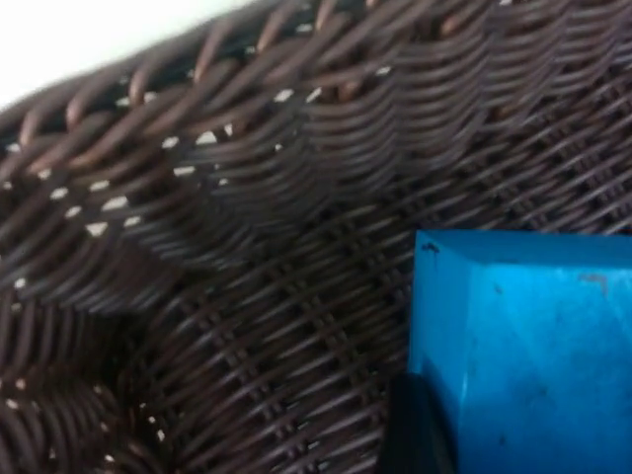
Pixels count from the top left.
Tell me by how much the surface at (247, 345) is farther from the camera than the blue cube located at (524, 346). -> My estimate is 5.8 cm.
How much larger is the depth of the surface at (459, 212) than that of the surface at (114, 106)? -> Around 6.1 cm deeper.
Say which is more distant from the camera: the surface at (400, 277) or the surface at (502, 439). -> The surface at (400, 277) is further away.
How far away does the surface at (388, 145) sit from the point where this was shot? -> Roughly 15.0 cm.
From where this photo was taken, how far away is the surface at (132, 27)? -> About 17.5 cm.
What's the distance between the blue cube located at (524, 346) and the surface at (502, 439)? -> About 1.5 cm.
